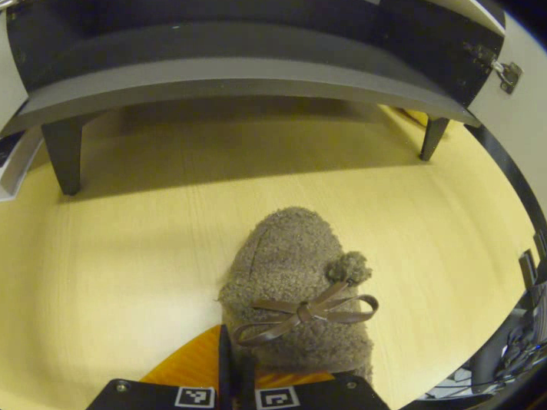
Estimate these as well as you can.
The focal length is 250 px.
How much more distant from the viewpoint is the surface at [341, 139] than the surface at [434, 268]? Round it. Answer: 4 in
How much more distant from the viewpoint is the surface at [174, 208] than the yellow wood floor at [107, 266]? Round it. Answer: 2 in
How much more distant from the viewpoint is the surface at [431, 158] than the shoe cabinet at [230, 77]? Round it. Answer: 8 in
